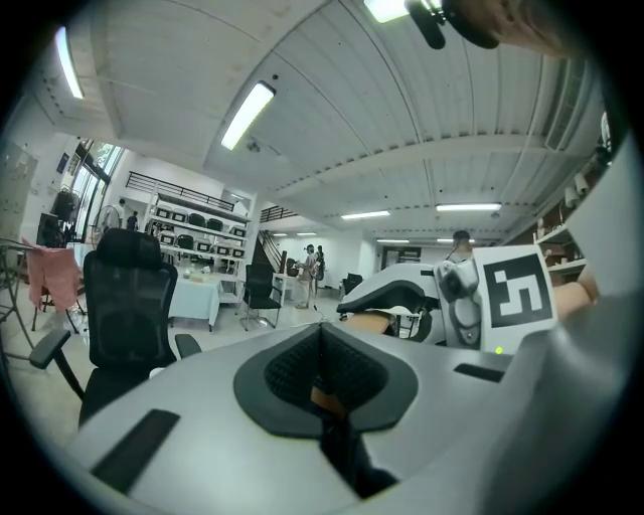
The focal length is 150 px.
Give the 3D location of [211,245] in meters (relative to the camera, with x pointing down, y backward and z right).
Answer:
(-0.091, -2.462, -2.007)

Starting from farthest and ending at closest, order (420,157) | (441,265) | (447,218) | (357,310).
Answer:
(447,218), (420,157), (357,310), (441,265)

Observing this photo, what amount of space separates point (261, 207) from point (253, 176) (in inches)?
29.53

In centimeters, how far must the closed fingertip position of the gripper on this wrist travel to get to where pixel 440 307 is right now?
10.5

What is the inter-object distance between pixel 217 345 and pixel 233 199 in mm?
8088

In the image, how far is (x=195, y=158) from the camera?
2.16m

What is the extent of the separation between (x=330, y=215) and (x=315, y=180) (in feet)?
6.87

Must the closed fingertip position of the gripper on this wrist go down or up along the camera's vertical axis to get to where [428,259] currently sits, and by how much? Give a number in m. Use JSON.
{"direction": "down", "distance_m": 0.239}

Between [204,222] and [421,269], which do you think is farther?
[204,222]

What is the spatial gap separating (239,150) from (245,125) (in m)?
1.11

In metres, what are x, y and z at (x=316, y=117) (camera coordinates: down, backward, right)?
(-1.642, -1.502, -0.047)

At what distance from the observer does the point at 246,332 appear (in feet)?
6.32

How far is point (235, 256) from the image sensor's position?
2.77 meters

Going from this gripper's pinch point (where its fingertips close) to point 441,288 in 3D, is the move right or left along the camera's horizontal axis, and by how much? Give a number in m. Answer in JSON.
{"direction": "right", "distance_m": 0.105}

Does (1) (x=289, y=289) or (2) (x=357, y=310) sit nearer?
(2) (x=357, y=310)

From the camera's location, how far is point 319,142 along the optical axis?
1938 mm

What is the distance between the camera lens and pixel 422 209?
127.81 inches

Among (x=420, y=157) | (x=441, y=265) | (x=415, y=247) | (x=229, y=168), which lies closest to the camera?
(x=441, y=265)

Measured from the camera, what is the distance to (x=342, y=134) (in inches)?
68.21

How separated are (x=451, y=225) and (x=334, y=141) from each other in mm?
4249

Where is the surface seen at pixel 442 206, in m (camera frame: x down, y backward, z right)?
(-0.798, -2.247, 2.195)

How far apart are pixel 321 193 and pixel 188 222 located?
9.222ft

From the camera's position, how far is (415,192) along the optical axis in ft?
8.90

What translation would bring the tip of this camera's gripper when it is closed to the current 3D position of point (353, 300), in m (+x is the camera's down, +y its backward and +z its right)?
(0.001, -0.050, 0.029)

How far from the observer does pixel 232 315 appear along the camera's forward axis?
236.5 cm

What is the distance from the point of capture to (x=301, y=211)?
14.190 feet

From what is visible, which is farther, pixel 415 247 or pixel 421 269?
pixel 415 247
